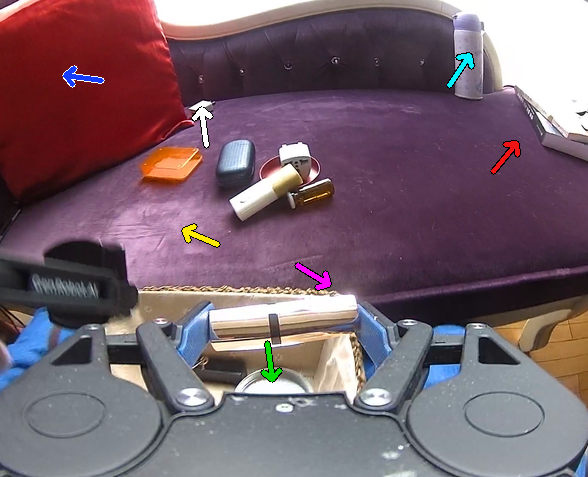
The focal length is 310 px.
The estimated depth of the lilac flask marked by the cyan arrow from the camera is 0.478 m.
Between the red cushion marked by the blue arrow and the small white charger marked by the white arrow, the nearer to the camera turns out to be the red cushion.
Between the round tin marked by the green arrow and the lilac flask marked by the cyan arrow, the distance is 0.653 m.
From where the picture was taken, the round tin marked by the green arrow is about 0.294 m away.
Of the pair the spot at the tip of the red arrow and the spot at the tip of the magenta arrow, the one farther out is the spot at the tip of the red arrow.
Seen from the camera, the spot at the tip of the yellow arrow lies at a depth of 0.353 m.
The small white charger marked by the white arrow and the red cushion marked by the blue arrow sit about 0.276 m from each other.
